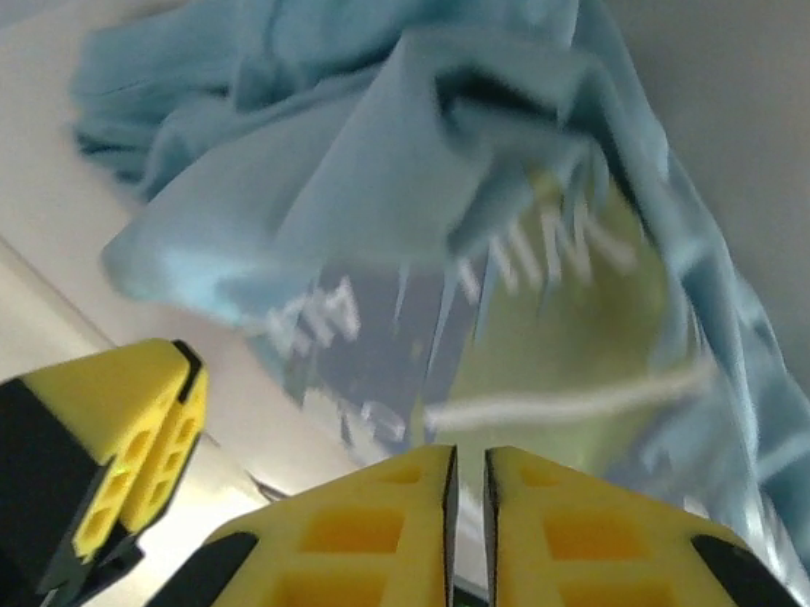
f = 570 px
- Is the smooth blue fabric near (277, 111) right of the gripper or left of it?
- left
- Measured only along the gripper's pointing direction, how far away from the fingertips is the smooth blue fabric?
- 5.9 centimeters
- Along the hand's up/down axis, how far is the smooth blue fabric from the gripper's pointing line?
- up by 4.7 centimeters
